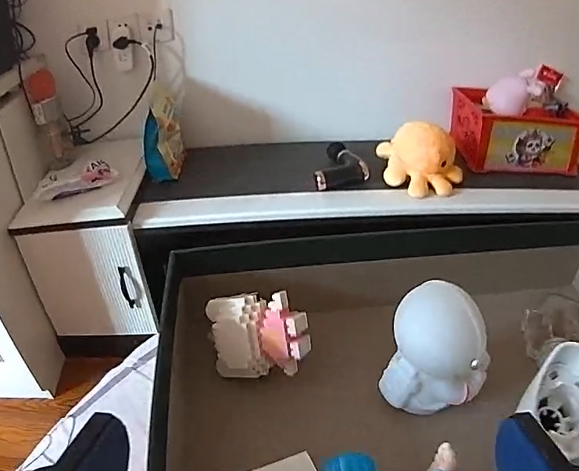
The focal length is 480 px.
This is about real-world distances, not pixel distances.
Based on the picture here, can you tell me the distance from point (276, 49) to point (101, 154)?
509mm

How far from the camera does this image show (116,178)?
41.12 inches

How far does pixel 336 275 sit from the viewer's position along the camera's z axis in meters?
0.28

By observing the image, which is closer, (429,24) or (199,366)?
(199,366)

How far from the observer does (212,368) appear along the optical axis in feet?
0.83

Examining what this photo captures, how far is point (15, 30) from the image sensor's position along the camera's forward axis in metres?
1.03

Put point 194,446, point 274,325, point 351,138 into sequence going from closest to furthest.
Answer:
point 194,446
point 274,325
point 351,138

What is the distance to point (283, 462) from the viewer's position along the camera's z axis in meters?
0.19

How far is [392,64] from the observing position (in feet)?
3.89

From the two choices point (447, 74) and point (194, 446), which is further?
point (447, 74)

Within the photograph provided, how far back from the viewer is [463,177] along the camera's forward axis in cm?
109.3

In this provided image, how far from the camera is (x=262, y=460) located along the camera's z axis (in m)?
0.21

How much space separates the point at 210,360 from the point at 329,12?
41.89 inches

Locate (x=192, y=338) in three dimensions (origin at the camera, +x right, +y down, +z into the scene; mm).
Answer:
(-54, 56, 258)

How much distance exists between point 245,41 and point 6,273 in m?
0.79

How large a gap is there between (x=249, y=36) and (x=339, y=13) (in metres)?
0.23

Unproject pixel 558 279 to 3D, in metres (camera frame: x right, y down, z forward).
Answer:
(0.187, 0.027, 0.297)

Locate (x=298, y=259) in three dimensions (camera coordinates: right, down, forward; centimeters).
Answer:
(0.5, 1.3, 27.1)

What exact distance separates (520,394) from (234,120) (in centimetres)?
112.4

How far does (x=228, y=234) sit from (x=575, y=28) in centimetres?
112.1

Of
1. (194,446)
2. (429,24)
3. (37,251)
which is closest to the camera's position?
(194,446)

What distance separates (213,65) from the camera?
1166 mm

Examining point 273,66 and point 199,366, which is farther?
point 273,66
